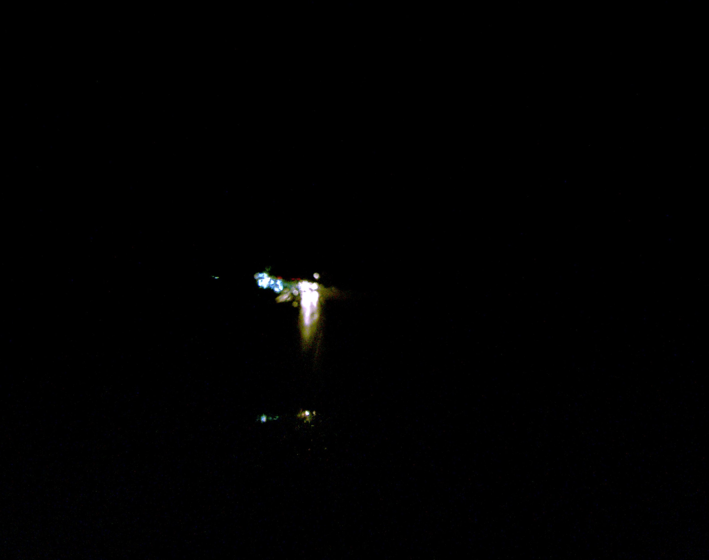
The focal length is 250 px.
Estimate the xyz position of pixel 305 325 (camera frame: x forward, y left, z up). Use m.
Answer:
(9.74, 1.98, -1.68)

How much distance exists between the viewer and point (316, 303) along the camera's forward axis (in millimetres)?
18679

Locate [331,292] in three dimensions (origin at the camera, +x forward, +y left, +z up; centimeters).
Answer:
(3031, 293, -122)

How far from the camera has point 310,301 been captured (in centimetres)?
2096

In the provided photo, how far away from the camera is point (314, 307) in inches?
652

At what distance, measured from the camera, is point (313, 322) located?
10.3m

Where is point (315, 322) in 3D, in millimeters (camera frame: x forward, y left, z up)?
(10361, 1674, -1652)

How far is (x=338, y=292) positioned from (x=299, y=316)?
17.4 meters

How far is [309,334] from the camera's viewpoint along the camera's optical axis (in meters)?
8.06

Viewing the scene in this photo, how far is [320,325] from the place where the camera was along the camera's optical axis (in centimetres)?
964

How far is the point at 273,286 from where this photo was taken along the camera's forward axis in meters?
47.0

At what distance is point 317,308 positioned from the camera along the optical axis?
15.9 m

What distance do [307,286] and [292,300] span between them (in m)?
12.3

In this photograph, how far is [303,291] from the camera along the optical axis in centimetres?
3460
